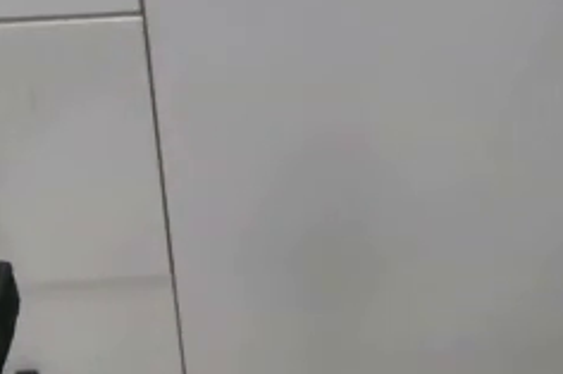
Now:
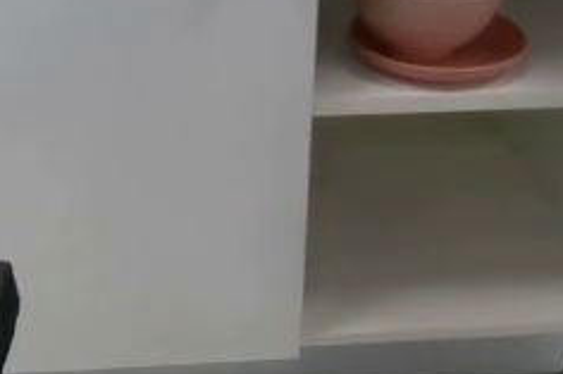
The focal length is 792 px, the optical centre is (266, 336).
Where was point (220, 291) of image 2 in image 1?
[501, 342]
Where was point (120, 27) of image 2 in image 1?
[477, 69]
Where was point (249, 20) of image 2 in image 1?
out of view
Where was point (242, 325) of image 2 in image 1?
out of view
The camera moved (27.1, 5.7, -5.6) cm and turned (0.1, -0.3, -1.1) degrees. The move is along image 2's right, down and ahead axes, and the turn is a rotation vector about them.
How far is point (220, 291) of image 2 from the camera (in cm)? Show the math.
Same point in image 1: (501, 342)
Lens distortion: small
With the camera's turn undone = (501, 342) rotated by (-0.1, 0.3, 1.1) degrees = (505, 348)
Shift in x = 505 - 220 = 285 px
Pixels from centre = 505 - 266 = 239 px
Depth = (focal length × move right - pixels from centre × move ahead) / shift = (792 × 27.1 - 239 × (-5.6)) / 285 = (21463.2 - (-1338.4)) / 285 = 22801.6 / 285 = 80.0 cm
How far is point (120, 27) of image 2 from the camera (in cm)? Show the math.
Same point in image 1: (477, 69)
Lens distortion: small
With the camera's turn undone = (477, 69) rotated by (-0.1, 0.3, 1.1) degrees = (486, 74)
Shift in x = 486 - 120 = 366 px
Pixels from centre = 486 - 266 = 220 px
Depth = (focal length × move right - pixels from centre × move ahead) / shift = (792 × 27.1 - 220 × (-5.6)) / 366 = (21463.2 - (-1232)) / 366 = 22695.2 / 366 = 62.0 cm
